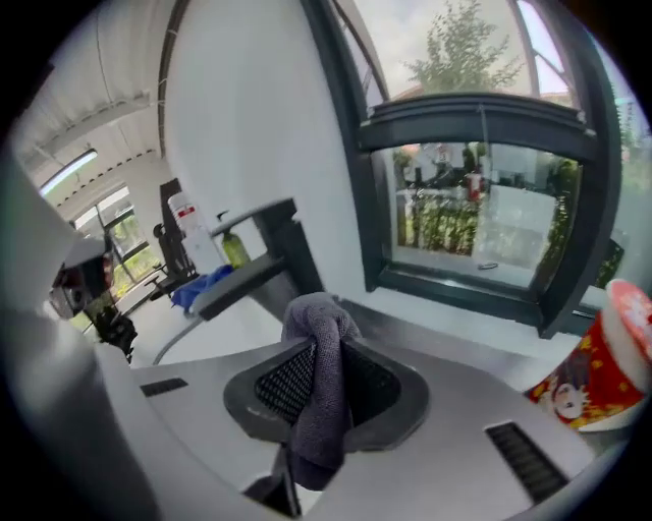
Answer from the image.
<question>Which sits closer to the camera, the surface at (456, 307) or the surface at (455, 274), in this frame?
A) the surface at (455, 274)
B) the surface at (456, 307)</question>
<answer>B</answer>
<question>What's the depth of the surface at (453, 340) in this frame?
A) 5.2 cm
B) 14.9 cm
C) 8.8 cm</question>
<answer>B</answer>
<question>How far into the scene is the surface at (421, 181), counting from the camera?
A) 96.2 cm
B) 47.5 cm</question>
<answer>B</answer>
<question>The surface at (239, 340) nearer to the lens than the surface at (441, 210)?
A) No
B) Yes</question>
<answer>B</answer>
